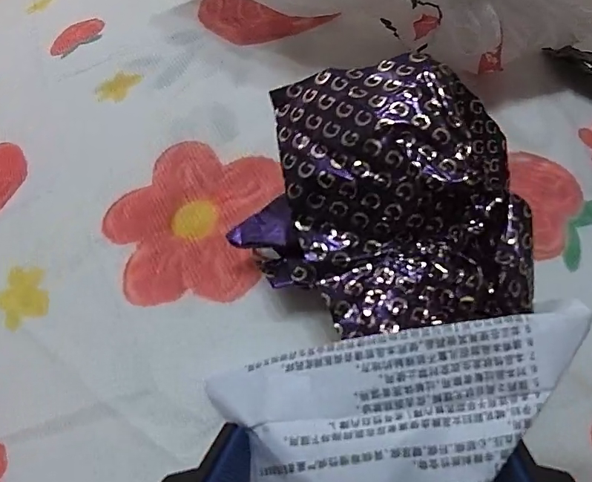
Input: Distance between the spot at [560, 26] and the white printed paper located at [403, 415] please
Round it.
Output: Looks like 17 centimetres.
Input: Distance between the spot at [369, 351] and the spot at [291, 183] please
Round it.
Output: Looks like 5 centimetres.
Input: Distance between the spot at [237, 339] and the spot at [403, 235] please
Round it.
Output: Looks like 6 centimetres.
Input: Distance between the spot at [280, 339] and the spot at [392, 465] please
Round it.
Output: Looks like 5 centimetres.
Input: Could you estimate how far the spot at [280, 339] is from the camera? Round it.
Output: 13 centimetres, roughly.
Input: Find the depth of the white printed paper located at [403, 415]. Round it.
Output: Around 9 centimetres.
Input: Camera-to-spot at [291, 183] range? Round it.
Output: Close to 12 centimetres.
